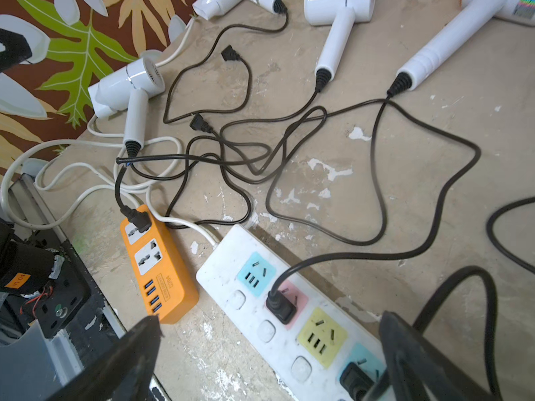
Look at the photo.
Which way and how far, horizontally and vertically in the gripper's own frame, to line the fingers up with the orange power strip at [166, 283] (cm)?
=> Shift 12.3 centimetres to the left and 11.5 centimetres down.
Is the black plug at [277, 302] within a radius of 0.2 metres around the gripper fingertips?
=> Yes
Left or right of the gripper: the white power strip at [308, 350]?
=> Hmm, right.
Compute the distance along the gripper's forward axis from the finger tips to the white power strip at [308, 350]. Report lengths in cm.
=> Around 6.2 centimetres forward.
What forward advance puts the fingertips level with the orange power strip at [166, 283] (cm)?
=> About 13.5 centimetres.
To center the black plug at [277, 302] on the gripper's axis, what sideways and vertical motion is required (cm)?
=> The sideways and vertical offset from the gripper's axis to the black plug at [277, 302] is 0.7 centimetres to the right and 8.7 centimetres down.
